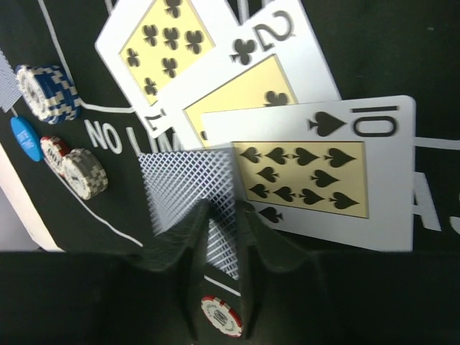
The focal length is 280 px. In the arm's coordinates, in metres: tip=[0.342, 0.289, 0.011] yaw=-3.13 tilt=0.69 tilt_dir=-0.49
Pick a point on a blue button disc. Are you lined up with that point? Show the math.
Blue button disc: pixel (24, 133)
Where the gripper would land if it went straight down: (222, 207)
Error right in the picture ≈ -0.253 m
Error up in the picture ≈ -0.024 m, ignoring height (the point only appears above the landing spot because of the viewpoint)
Picture right, in the arm's axes = (cos(yaw), sin(yaw)) = (cos(-3.13), sin(-3.13)) = (-1.000, -0.012)
Picture up, in the arm's axes = (-sin(yaw), cos(yaw)) = (0.012, -1.000)
Move = error right × picture right + error up × picture up = -0.253 × (-1.000, -0.012) + (-0.024) × (0.012, -1.000) = (0.253, 0.027) m
Target = tip + move = (0.342, 0.289) + (0.253, 0.027) = (0.595, 0.316) m
Length of the move = √(0.253² + 0.027²) = 0.254 m
Lined up (within 0.02 m)? 0.254 ≥ 0.02, so no
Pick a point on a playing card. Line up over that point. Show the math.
Playing card: pixel (326, 168)
Where the gripper would land if it went straight down: (222, 207)
Error right in the picture ≈ 0.046 m
Error up in the picture ≈ 0.038 m
Picture right, in the arm's axes = (cos(yaw), sin(yaw)) = (cos(-3.13), sin(-3.13)) = (-1.000, -0.012)
Picture up, in the arm's axes = (-sin(yaw), cos(yaw)) = (0.012, -1.000)
Move = error right × picture right + error up × picture up = 0.046 × (-1.000, -0.012) + 0.038 × (0.012, -1.000) = (-0.046, -0.039) m
Target = tip + move = (0.342, 0.289) + (-0.046, -0.039) = (0.296, 0.250) m
Length of the move = √((-0.046)² + (-0.039)²) = 0.060 m
Lined up to begin with (within 0.02 m)? 0.060 ≥ 0.02, so no
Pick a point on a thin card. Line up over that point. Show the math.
Thin card: pixel (151, 39)
Where the gripper would land if it went straight down: (222, 207)
Error right in the picture ≈ -0.045 m
Error up in the picture ≈ 0.078 m
Picture right, in the arm's axes = (cos(yaw), sin(yaw)) = (cos(-3.13), sin(-3.13)) = (-1.000, -0.012)
Picture up, in the arm's axes = (-sin(yaw), cos(yaw)) = (0.012, -1.000)
Move = error right × picture right + error up × picture up = -0.045 × (-1.000, -0.012) + 0.078 × (0.012, -1.000) = (0.046, -0.077) m
Target = tip + move = (0.342, 0.289) + (0.046, -0.077) = (0.388, 0.212) m
Length of the move = √(0.046² + (-0.077)²) = 0.090 m
Lined up to begin with (within 0.02 m)? 0.090 ≥ 0.02, so no
